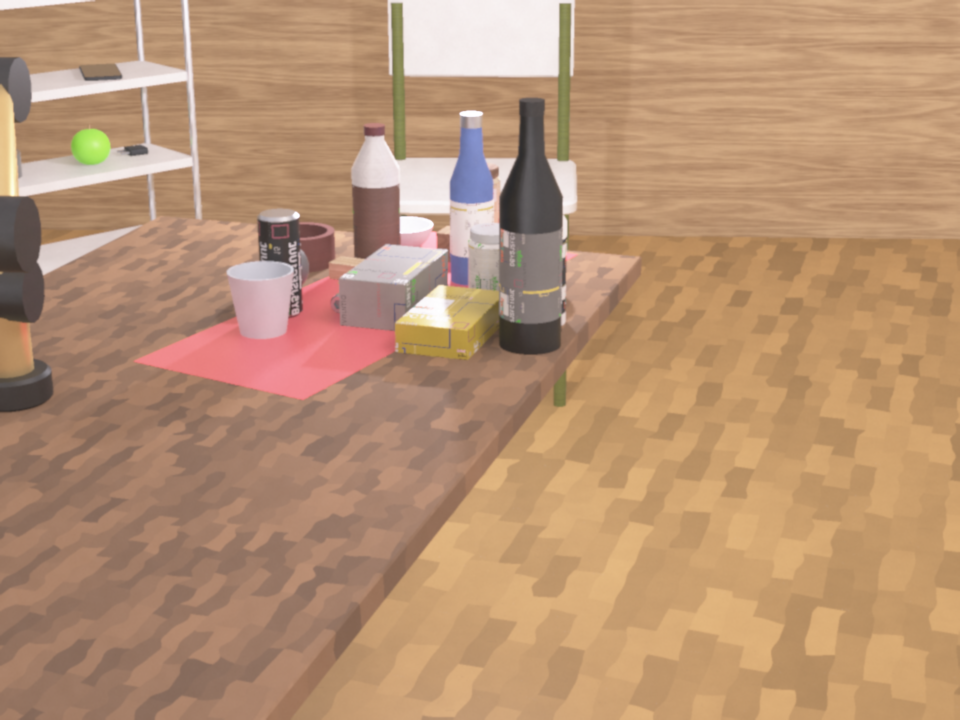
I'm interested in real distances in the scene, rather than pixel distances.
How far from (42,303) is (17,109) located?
22.0cm

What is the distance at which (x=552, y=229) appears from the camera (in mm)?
1873

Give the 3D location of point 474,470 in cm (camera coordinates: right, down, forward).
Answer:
(-0.6, 11.2, 162.2)

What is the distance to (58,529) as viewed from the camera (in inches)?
58.00

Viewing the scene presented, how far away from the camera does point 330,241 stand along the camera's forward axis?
2254mm

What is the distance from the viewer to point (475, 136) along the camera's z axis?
212.6 cm

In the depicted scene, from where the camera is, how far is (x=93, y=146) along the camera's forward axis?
321.9cm

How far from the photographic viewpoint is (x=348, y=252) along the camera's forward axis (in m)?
2.338

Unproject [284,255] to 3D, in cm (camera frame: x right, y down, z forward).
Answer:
(-24.7, -13.2, 201.6)

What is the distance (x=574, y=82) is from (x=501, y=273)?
9.348 ft

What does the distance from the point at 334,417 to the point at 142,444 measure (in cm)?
20.7

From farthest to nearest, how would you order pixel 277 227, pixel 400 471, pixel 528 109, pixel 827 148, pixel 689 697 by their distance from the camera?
pixel 827 148, pixel 689 697, pixel 277 227, pixel 528 109, pixel 400 471

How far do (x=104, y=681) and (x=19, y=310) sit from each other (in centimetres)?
61.1

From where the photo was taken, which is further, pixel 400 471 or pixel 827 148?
pixel 827 148

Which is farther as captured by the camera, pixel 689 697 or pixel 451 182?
pixel 689 697

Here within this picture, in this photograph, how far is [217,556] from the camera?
1.421m

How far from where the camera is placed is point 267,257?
2.019 meters
